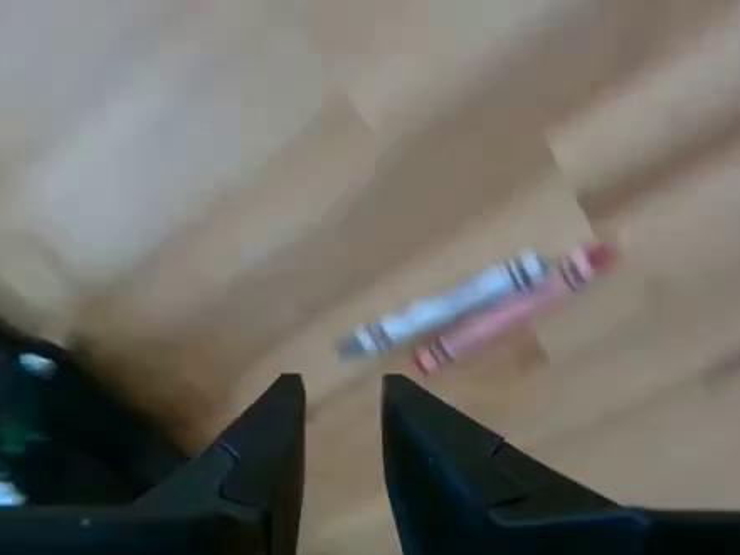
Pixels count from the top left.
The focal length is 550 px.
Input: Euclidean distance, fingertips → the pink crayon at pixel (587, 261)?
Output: From the fingertips, the distance to the pink crayon at pixel (587, 261) comes to 153 millimeters.
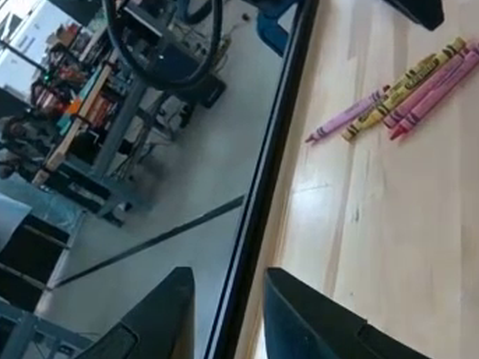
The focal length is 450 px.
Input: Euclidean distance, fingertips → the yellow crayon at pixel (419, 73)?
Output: From the fingertips, the distance to the yellow crayon at pixel (419, 73) comes to 318 millimeters.
